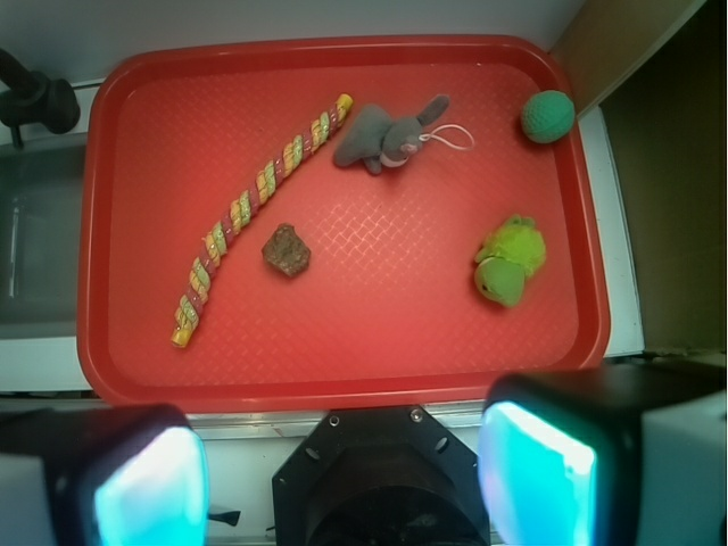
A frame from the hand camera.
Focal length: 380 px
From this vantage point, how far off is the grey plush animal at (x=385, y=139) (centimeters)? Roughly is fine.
Estimated at 28 centimeters.
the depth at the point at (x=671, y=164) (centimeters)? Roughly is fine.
It's roughly 26 centimeters from the lens.
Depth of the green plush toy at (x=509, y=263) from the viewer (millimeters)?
273 millimeters from the camera.
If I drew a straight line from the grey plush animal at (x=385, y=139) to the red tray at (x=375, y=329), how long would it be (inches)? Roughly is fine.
Close to 6 inches.
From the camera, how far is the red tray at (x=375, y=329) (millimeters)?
About 290 millimeters from the camera.
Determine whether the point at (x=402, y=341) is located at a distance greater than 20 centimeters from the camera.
yes
